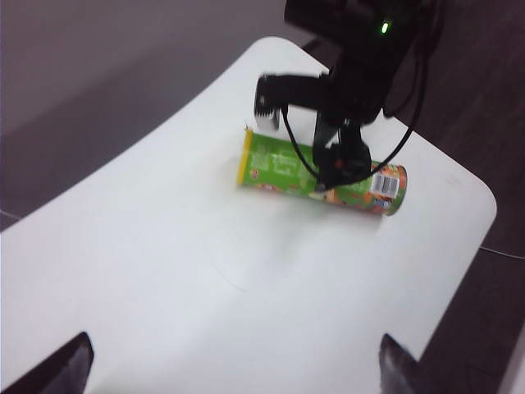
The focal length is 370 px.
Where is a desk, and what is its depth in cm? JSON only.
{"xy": [165, 272], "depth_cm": 42.7}
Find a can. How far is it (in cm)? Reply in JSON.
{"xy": [287, 164], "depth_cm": 44.7}
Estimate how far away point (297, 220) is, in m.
0.49
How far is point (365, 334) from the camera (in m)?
0.43
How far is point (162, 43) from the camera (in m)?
0.92
